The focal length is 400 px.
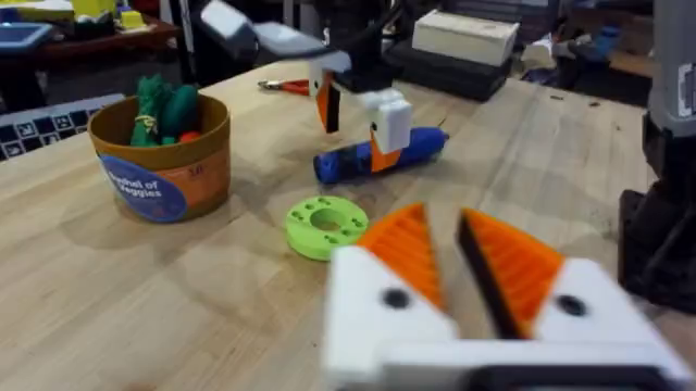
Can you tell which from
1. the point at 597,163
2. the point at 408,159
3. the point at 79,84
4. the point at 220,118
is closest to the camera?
the point at 220,118

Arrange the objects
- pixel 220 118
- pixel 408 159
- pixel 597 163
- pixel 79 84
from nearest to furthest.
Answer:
1. pixel 220 118
2. pixel 408 159
3. pixel 597 163
4. pixel 79 84

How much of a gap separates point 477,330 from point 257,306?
193mm

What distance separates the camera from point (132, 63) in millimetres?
3437

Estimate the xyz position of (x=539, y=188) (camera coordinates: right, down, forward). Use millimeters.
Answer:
(262, -15, 533)

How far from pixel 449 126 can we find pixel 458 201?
222 mm

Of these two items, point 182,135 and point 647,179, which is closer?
point 182,135

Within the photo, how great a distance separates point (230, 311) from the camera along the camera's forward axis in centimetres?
34.1

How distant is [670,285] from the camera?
15.16 inches

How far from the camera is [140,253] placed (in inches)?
15.34

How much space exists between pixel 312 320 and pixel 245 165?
268mm

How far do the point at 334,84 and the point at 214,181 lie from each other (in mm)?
172

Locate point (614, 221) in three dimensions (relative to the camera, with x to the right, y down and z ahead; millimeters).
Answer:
(331, 26, 485)

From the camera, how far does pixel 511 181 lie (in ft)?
1.784

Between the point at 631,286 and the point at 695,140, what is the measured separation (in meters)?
0.146

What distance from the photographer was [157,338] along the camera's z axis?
31.7cm

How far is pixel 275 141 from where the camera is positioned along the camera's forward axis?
0.593m

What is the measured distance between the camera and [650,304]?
37.9 centimetres

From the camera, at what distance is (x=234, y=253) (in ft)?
1.304

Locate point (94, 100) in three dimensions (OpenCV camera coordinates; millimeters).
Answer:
(-867, -343, 1368)

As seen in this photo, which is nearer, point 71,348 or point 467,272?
point 71,348

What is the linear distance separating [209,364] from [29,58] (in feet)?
4.200

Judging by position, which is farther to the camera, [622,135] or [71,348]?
[622,135]
